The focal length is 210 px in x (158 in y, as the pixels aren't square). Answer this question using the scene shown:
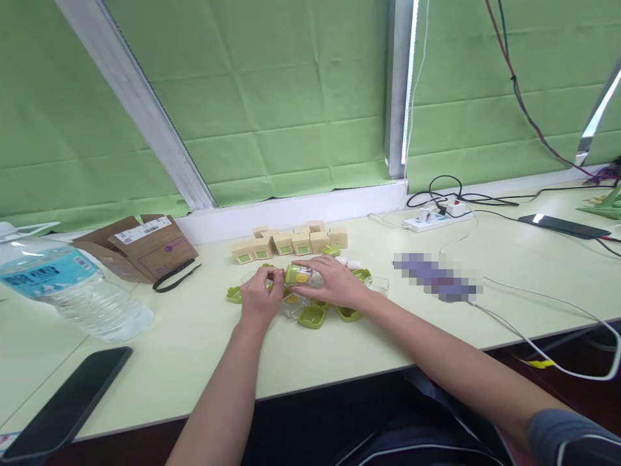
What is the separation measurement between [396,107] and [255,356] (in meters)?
0.932

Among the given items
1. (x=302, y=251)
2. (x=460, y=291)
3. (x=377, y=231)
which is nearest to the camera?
(x=460, y=291)

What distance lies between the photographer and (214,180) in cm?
76.2

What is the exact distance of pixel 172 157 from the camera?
647 mm

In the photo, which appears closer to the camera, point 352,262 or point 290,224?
point 352,262

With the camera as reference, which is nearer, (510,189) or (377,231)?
(377,231)

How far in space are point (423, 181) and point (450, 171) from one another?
0.115m

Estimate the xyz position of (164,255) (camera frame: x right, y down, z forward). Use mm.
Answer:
(-415, 84, 599)

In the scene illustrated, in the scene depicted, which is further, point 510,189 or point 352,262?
point 510,189

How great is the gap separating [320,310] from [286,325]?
0.248 feet

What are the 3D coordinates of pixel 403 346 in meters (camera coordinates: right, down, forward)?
(0.132, 0.211, 0.293)

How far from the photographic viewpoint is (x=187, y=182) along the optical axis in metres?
0.706

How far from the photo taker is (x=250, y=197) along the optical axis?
0.833 meters

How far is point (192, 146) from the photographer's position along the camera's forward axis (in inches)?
26.84

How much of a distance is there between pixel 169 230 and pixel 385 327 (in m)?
0.635

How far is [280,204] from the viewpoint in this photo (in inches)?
30.43

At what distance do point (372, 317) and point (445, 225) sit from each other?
52.9cm

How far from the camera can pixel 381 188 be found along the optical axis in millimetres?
800

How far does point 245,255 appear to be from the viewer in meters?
0.607

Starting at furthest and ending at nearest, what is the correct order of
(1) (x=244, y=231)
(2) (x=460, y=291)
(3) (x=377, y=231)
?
(1) (x=244, y=231) → (3) (x=377, y=231) → (2) (x=460, y=291)

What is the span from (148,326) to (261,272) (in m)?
0.319

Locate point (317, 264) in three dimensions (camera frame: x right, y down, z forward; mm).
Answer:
(13, 73, 365)

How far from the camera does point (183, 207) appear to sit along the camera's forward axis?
77.5 cm
